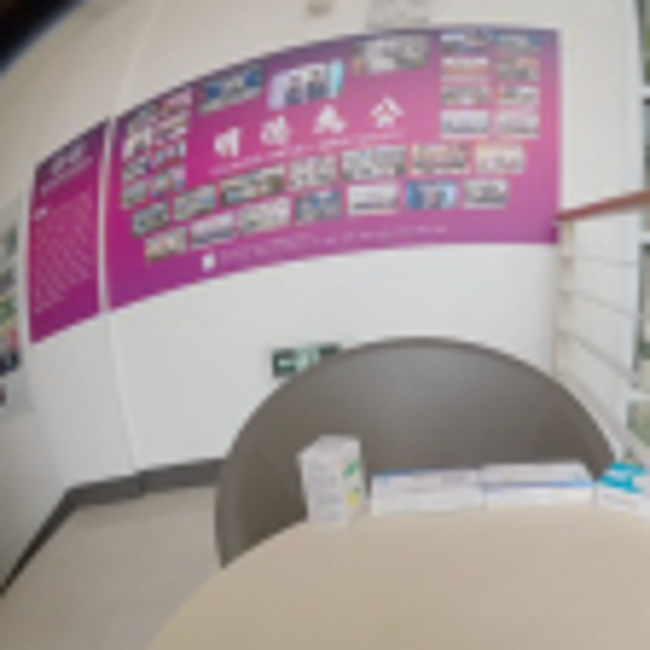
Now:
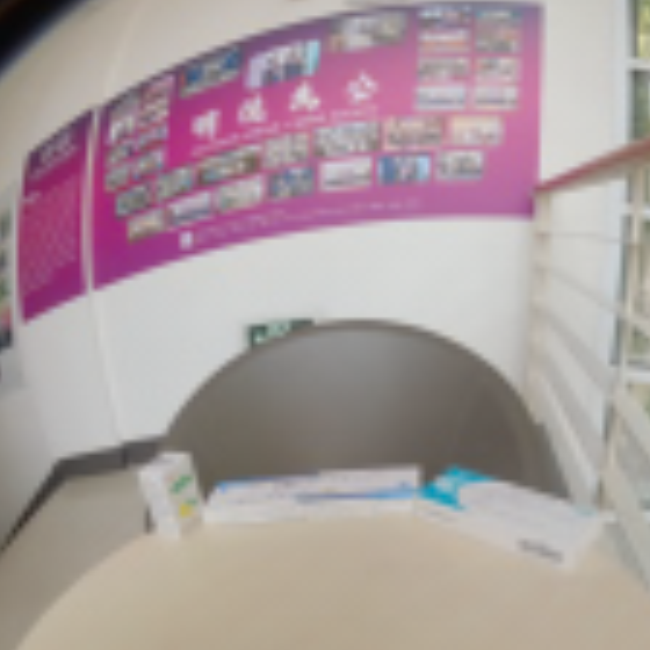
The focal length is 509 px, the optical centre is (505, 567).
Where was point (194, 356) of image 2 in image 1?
[216, 382]
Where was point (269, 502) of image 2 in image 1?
[447, 490]
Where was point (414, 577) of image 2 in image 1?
[623, 551]
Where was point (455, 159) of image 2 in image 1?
[480, 186]
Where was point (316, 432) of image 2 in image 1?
[392, 446]
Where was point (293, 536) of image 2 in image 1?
[483, 521]
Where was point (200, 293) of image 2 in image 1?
[223, 316]
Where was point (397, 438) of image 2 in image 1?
[472, 452]
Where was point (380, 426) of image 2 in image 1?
[455, 441]
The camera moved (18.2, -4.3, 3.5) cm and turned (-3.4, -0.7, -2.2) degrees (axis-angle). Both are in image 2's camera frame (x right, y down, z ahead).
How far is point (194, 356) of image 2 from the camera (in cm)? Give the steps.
Same point in image 1: (216, 382)
Lens distortion: too large to triangulate
Estimated depth ≈ 197.7 cm
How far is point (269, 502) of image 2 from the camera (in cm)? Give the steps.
Same point in image 1: (447, 490)
Lens distortion: too large to triangulate
Estimated depth ≈ 45.6 cm
